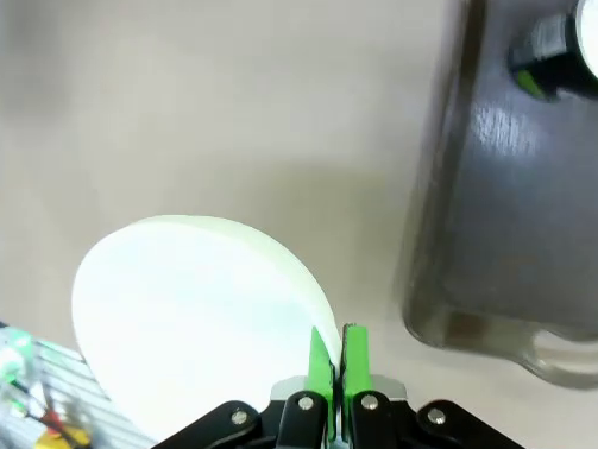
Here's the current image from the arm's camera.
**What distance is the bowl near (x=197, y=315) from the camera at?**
14.9 centimeters

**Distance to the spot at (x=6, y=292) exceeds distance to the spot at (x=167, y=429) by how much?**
22.3 centimeters

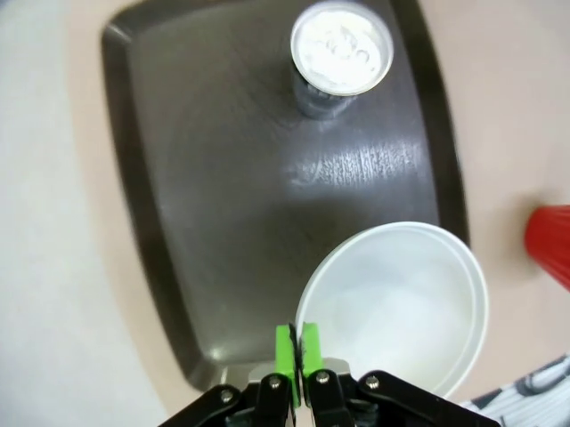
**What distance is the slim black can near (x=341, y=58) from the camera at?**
14.2 centimeters

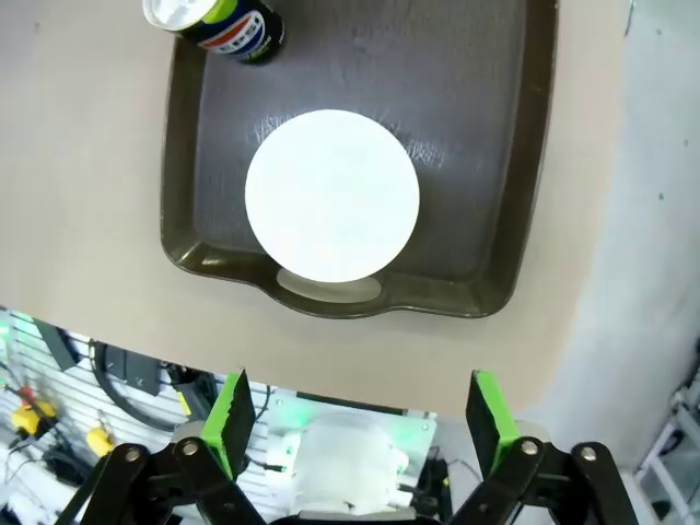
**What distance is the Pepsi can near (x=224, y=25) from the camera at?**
18.4 centimeters

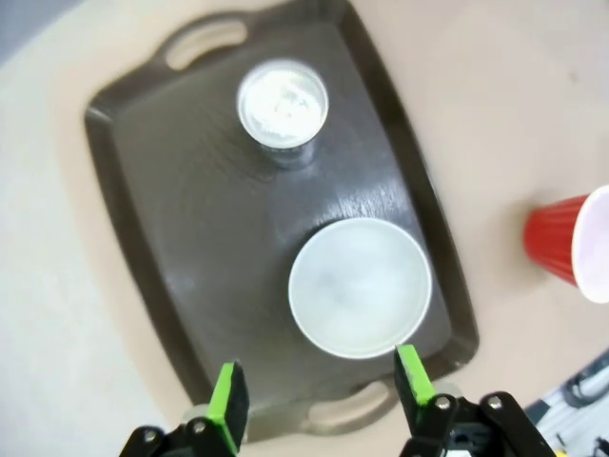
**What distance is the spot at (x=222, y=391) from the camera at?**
11.3 centimeters

